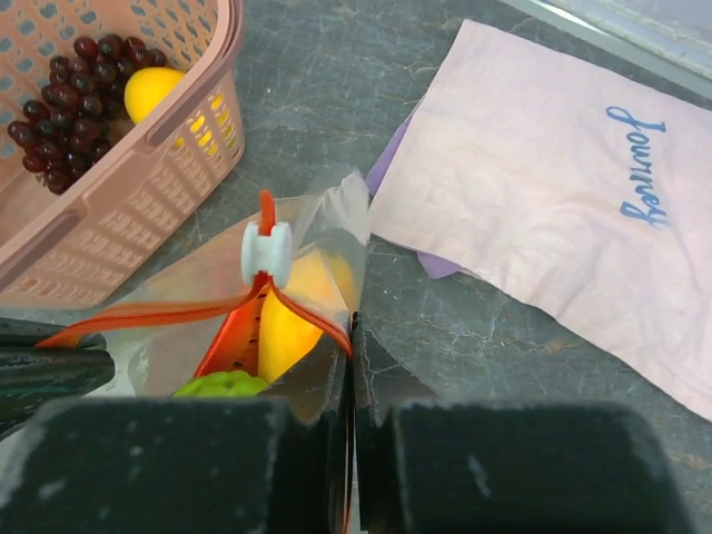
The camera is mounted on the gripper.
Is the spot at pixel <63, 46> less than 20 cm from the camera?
no
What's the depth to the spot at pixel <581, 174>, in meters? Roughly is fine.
Along the camera's viewing axis, the spot at pixel <581, 174> is 0.42 m out.
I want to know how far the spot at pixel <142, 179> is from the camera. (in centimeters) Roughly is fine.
The distance from the camera to the spot at pixel <142, 179> is 27 cm.
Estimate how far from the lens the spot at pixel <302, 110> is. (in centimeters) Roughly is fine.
The distance between the lens and the spot at pixel <302, 110> is 44 cm.
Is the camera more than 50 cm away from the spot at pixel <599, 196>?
no
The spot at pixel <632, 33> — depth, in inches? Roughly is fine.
The spot at pixel <632, 33> appears at a camera distance of 19 in.
